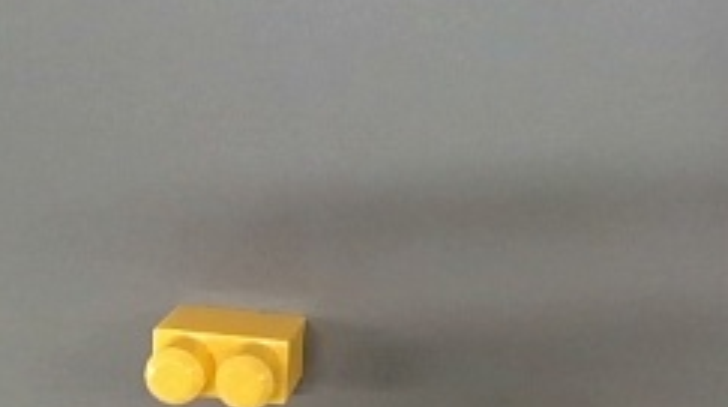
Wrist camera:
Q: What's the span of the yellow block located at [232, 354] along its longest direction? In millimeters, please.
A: 65 millimeters
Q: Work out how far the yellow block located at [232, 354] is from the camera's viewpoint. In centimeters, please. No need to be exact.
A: 52 centimeters
